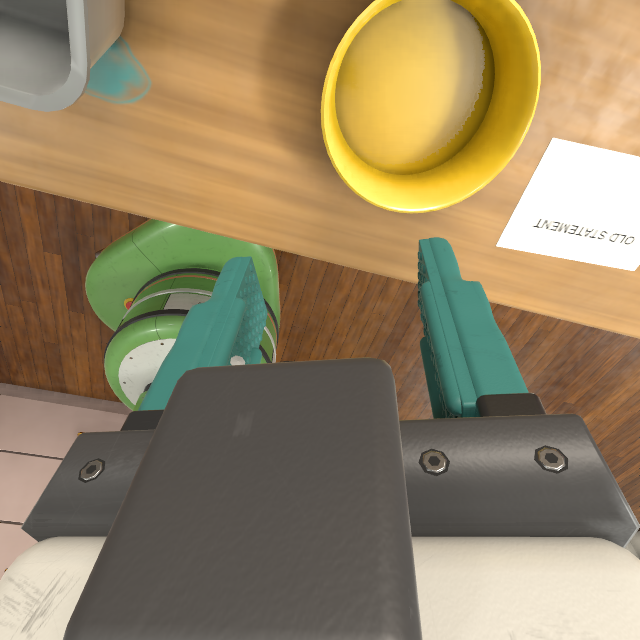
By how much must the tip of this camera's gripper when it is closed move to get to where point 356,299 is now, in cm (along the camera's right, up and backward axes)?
(12.1, 5.6, -126.6)

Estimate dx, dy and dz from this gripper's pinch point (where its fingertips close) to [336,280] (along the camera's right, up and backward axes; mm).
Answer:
(49, 117, -1215)

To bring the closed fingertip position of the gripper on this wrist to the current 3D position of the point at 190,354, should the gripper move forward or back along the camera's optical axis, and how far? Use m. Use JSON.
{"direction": "back", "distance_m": 0.046}

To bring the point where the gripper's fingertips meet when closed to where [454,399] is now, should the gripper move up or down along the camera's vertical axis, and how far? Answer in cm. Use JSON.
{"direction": "down", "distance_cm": 3.3}

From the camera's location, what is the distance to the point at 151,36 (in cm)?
28.4

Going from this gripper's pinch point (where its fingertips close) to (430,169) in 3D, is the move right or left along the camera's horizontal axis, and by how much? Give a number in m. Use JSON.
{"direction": "right", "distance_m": 0.086}

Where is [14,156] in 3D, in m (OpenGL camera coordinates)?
(-0.251, 0.134, -0.335)

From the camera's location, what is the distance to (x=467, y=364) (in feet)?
0.309

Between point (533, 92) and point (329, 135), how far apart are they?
13.2 centimetres

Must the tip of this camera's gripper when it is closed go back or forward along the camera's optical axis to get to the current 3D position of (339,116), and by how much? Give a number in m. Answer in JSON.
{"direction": "forward", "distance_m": 0.157}

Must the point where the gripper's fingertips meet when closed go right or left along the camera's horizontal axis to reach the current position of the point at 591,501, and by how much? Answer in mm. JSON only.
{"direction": "right", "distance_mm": 32}

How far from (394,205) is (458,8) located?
0.132m

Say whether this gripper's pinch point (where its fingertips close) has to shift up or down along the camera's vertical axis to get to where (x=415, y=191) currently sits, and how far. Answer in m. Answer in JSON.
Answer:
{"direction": "up", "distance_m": 0.086}

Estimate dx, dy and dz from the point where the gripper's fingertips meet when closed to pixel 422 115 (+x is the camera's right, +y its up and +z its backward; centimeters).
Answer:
(7.2, 14.2, -15.7)

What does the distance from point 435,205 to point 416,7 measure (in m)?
0.129

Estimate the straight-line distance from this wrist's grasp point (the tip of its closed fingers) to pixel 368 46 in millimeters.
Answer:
219

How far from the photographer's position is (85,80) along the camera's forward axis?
0.688 feet

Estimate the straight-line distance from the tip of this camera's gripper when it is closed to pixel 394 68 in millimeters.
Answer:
220

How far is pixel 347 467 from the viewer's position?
43 millimetres

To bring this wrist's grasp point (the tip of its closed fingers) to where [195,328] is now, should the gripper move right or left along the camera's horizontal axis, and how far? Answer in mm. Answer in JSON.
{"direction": "left", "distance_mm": 43}
